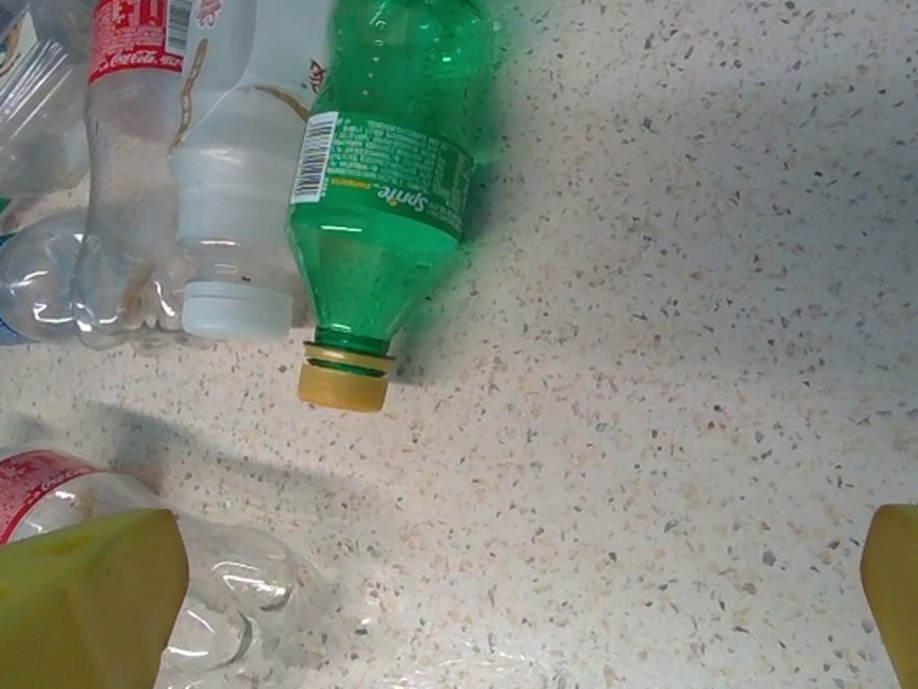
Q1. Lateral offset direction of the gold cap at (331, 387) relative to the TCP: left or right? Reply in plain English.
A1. To reach the gold cap at (331, 387), the hand has to go left.

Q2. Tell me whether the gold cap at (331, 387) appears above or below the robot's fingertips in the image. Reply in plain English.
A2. The gold cap at (331, 387) appears above the robot's fingertips in the image.

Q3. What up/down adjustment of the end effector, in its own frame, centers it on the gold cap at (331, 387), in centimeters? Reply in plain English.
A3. The up/down offset of the gold cap at (331, 387) from the tool axis, in the gripper's own frame, is 5.6 centimeters down.

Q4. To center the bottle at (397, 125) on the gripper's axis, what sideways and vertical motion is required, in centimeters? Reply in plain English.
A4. Aligning the claw with the bottle at (397, 125) in the tool frame takes 3.9 centimeters to the left and 2.2 centimeters up.

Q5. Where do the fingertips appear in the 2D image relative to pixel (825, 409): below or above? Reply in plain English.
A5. In the 2D image, the fingertips are below pixel (825, 409).

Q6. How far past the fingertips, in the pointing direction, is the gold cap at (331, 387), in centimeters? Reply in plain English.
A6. Moving straight along its axis, the tool tip reaches the level of the gold cap at (331, 387) after 11.8 centimeters.

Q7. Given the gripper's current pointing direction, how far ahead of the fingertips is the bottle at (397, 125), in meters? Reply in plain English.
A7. The approach depth from the fingertips to the bottle at (397, 125) is about 0.154 meters.

